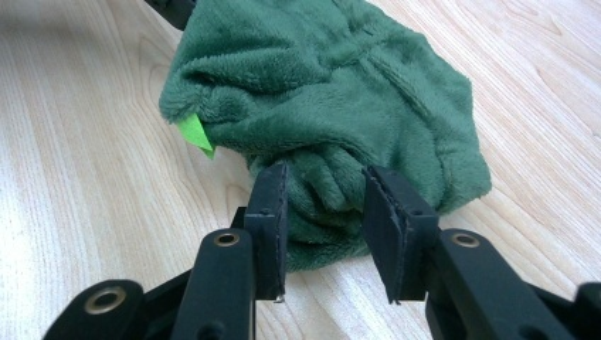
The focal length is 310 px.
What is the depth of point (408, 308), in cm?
14.0
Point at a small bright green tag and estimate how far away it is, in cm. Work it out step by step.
Location: (193, 135)
Edge pixels: (185, 118), (208, 158)
Apparent size = √((208 - 185)² + (158 - 118)²) = 46 px
Real size ≈ 2.0 cm
Distance from the camera = focal length × real size / apparent size = 310 × 2.0 / 46 = 13.5 cm
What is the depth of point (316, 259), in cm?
12.3
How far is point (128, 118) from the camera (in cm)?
17.6
